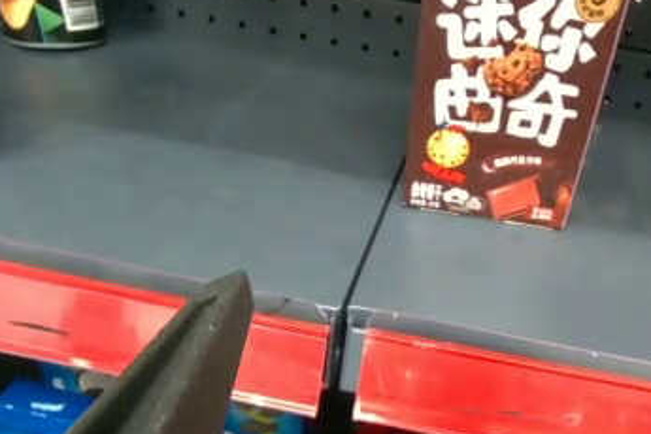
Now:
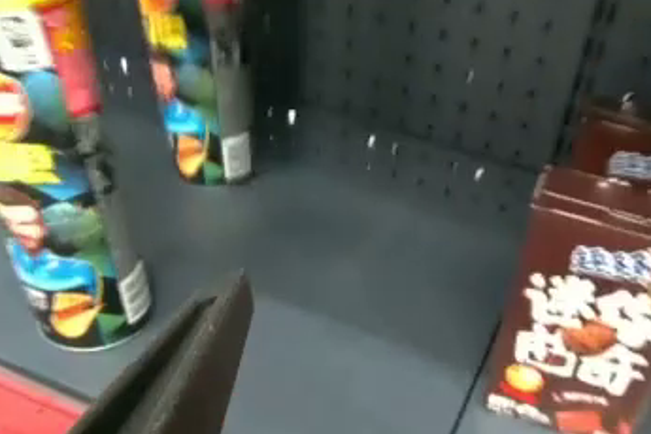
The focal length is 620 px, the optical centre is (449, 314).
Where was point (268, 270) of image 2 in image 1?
[134, 113]
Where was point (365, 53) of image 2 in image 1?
out of view
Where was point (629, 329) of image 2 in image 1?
[556, 47]
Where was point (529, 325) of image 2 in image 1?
[446, 69]
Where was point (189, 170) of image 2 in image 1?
[19, 21]
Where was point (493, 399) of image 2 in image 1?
[417, 189]
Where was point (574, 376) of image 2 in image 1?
[503, 131]
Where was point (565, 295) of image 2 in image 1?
[481, 12]
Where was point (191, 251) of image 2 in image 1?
[33, 99]
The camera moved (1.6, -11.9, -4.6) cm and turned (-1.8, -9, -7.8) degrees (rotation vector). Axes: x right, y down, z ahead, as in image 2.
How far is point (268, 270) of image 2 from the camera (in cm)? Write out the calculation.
Same point in image 1: (134, 113)
Lens distortion: small
Corrected for the turn = (134, 113) rotated by (1.8, 9, 7.8) degrees = (274, 71)
Disparity in y = 71 - 270 = -199 px
Pixels from centre = 71 - 314 = -243 px
Depth = (focal length * move down - pixels from centre * move ahead) / disparity = (620 * (-11.9) - (-243) * (-4.6)) / (-199) = (-7378 - 1117.8) / (-199) = -8495.8 / (-199) = 42.7 cm
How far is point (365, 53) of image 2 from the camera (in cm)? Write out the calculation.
Same point in image 1: out of view, so can't triangulate
Depth ~ 44.6 cm
